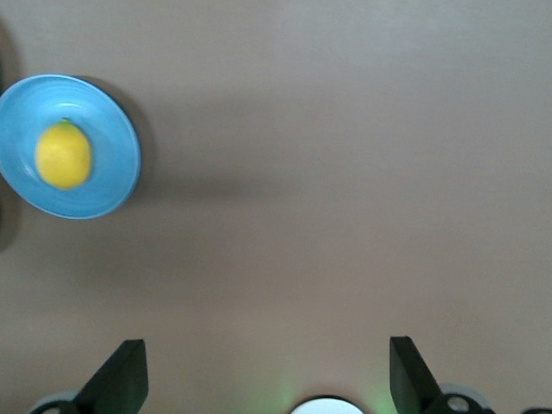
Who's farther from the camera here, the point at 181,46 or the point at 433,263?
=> the point at 433,263
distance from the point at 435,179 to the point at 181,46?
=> about 380 mm
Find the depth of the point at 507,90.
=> about 506 mm
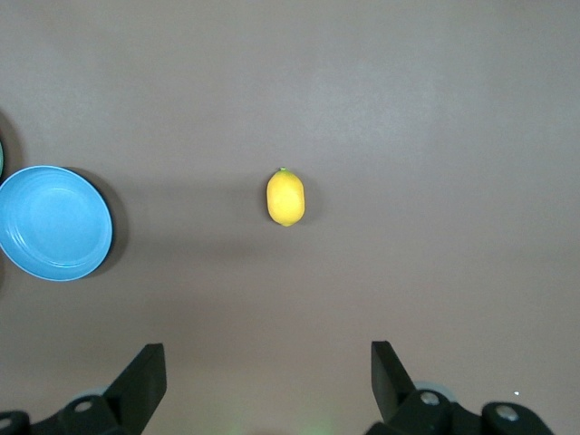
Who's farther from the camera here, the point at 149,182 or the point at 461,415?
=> the point at 149,182
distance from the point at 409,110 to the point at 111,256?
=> about 562 mm
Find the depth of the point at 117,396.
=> about 113 mm
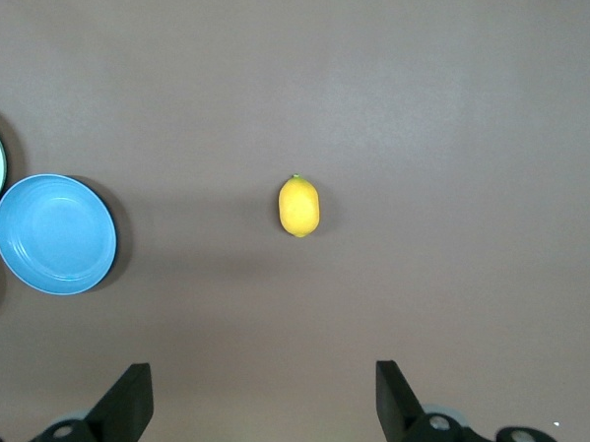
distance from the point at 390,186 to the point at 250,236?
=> about 232 mm
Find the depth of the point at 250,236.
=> about 610 mm
